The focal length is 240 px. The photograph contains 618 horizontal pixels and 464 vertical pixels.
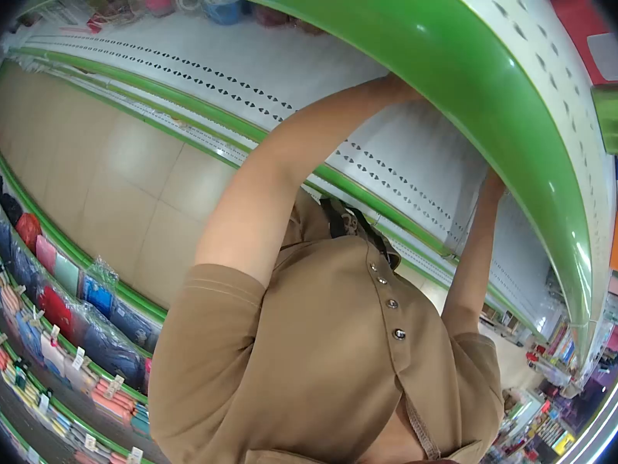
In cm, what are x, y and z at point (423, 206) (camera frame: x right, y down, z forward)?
(20.5, -4.6, 38.9)

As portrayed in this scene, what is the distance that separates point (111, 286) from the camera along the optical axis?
3.404 ft

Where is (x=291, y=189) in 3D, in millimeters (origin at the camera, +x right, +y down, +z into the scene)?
(-18, -43, 239)

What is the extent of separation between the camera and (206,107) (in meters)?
0.305

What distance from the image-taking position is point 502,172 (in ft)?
0.215

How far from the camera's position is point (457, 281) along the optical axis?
35.8 cm

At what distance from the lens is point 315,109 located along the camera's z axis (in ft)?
0.773

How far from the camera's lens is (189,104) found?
30.1 centimetres

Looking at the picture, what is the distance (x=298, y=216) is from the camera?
1.341 ft

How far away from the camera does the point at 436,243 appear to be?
16.02 inches

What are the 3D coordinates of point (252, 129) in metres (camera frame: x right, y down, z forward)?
(-0.085, -0.154, 0.327)

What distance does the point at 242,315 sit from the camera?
0.148 meters
